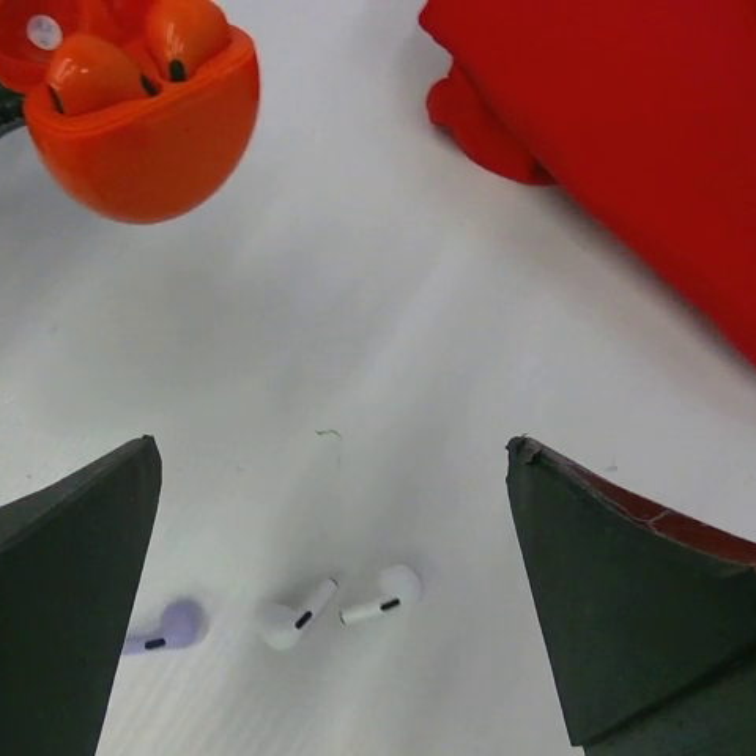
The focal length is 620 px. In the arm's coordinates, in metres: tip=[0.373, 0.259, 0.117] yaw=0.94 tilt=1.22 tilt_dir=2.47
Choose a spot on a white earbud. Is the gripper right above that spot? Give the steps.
White earbud: pixel (282, 622)
Going straight down, the gripper lands at: (305, 506)
Offset right in the picture ≈ -0.008 m
Offset up in the picture ≈ -0.044 m
Picture right, in the arm's axes = (cos(yaw), sin(yaw)) = (cos(0.94), sin(0.94)) = (0.590, 0.808)
Picture up, in the arm's axes = (-sin(yaw), cos(yaw)) = (-0.808, 0.590)
Move = offset right * picture right + offset up * picture up = -0.008 * (0.590, 0.808) + (-0.044) * (-0.808, 0.590) = (0.031, -0.032) m
New position = tip + move = (0.373, 0.259) + (0.031, -0.032) = (0.404, 0.227) m
Length of the move = sqrt(0.031^2 + (-0.032)^2) = 0.045 m
Lined up (within 0.02 m)? 0.045 >= 0.02, so no
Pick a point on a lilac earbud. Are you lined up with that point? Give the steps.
Lilac earbud: pixel (185, 618)
Going straight down, the gripper lands at: (305, 506)
Offset right in the picture ≈ -0.045 m
Offset up in the picture ≈ -0.042 m
Picture right, in the arm's axes = (cos(yaw), sin(yaw)) = (cos(0.94), sin(0.94)) = (0.590, 0.808)
Picture up, in the arm's axes = (-sin(yaw), cos(yaw)) = (-0.808, 0.590)
Move = offset right * picture right + offset up * picture up = -0.045 * (0.590, 0.808) + (-0.042) * (-0.808, 0.590) = (0.007, -0.061) m
New position = tip + move = (0.373, 0.259) + (0.007, -0.061) = (0.380, 0.198) m
Length of the move = sqrt(0.007^2 + (-0.061)^2) = 0.061 m
Lined up (within 0.02 m)? 0.061 >= 0.02, so no
